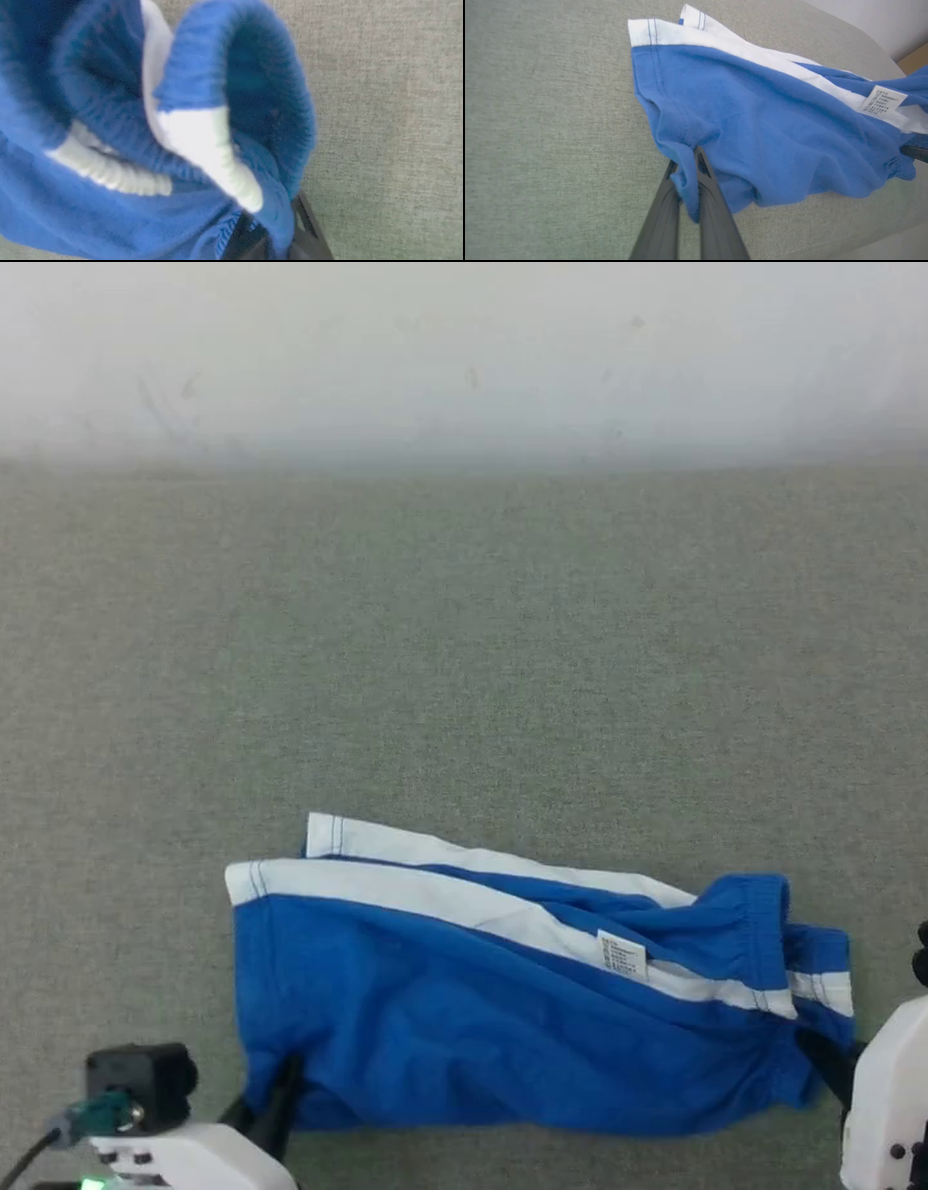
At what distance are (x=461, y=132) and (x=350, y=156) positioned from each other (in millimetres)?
40

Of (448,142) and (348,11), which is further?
(348,11)

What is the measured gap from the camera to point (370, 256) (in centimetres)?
10.0

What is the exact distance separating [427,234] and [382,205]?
1.8cm

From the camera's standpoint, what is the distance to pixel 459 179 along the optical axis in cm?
9.0

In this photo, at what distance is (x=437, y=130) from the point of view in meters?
0.095

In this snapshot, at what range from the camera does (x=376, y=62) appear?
0.351 feet

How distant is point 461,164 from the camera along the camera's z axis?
9.0cm

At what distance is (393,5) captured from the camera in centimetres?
10.8

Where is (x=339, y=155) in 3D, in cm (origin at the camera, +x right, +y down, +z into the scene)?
(4.2, 1.0, 10.9)

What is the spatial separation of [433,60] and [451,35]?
11 millimetres

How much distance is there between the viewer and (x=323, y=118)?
113mm

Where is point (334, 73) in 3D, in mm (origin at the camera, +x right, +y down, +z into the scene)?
(41, -22, 113)

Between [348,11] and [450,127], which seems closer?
[450,127]

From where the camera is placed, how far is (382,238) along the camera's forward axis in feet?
0.325

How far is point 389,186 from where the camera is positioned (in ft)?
0.326

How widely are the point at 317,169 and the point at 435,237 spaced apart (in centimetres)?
4.9

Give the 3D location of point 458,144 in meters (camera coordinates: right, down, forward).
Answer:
(0.079, 0.004, 0.091)

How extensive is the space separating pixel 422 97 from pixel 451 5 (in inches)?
1.41
